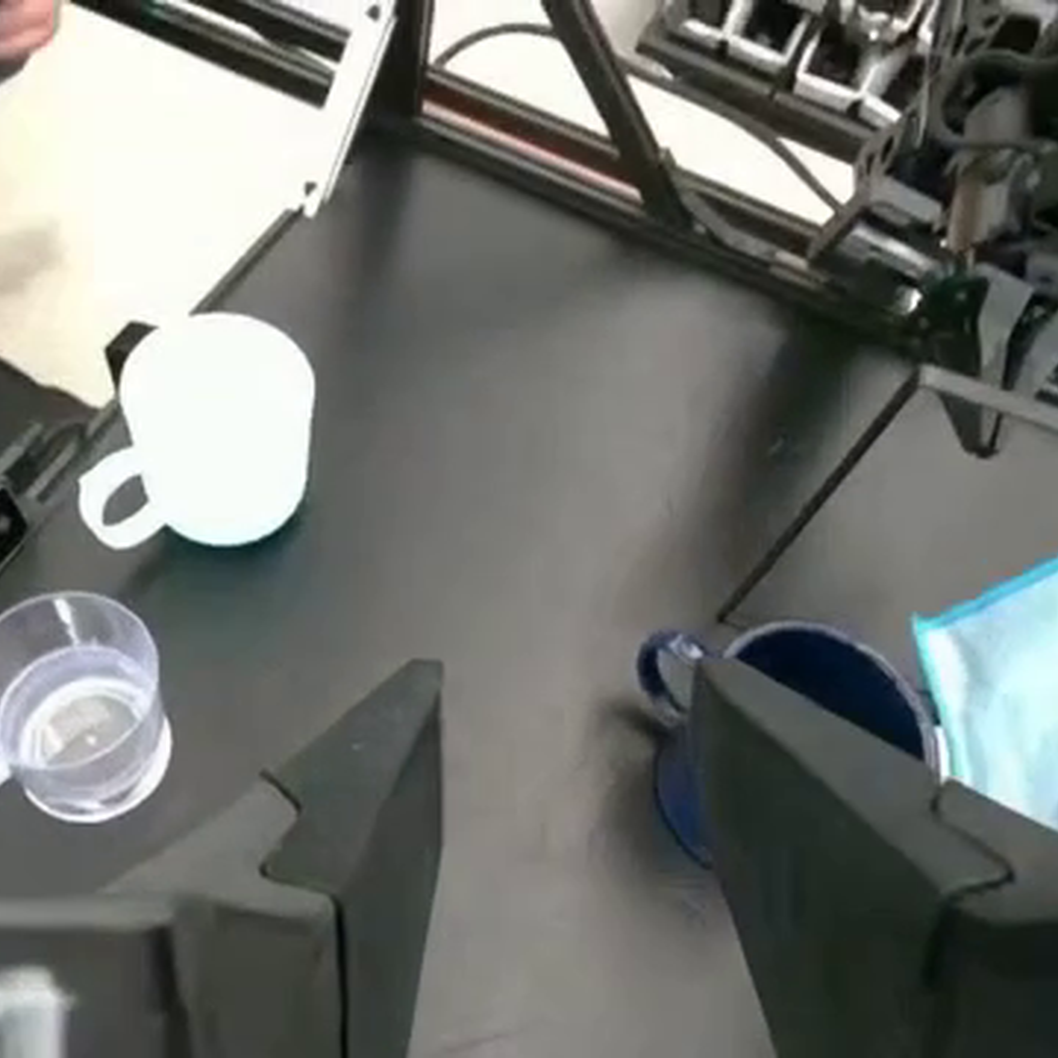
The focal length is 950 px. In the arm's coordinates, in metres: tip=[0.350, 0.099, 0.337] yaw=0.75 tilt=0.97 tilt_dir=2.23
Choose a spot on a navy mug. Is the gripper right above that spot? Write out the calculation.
Navy mug: at (806, 656)
Spot straight below the gripper: (391, 1044)
Offset right in the image ~ 0.178 m
Offset up in the image ~ 0.153 m
Image right, in the arm's axes = (cos(yaw), sin(yaw)) = (cos(0.75), sin(0.75)) = (0.732, 0.682)
Image up, in the arm's axes = (-sin(yaw), cos(yaw)) = (-0.682, 0.732)
Move = offset right * image right + offset up * image up = 0.178 * (0.732, 0.682) + 0.153 * (-0.682, 0.732) = (0.026, 0.233) m
Goal = tip + move = (0.350, 0.099) + (0.026, 0.233) = (0.376, 0.332) m
Length of the move = sqrt(0.026**2 + 0.233**2) = 0.234 m
Lined up (within 0.02 m)? 0.234 >= 0.02, so no
